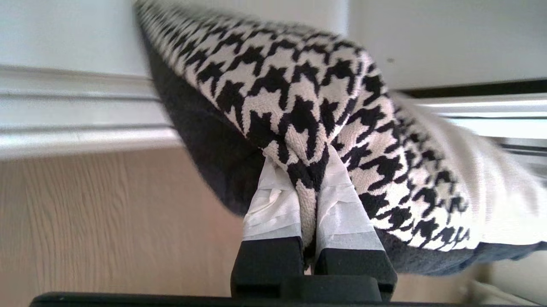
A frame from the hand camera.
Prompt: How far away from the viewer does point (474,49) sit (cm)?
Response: approximately 47.0 cm

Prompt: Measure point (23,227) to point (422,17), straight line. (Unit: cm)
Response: approximately 76.9 cm

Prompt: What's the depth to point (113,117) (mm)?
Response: approximately 407 mm

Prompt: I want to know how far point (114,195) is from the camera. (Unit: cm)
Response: approximately 47.9 cm

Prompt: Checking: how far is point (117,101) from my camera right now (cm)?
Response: approximately 40.8 cm

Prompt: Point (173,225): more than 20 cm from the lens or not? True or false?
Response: true

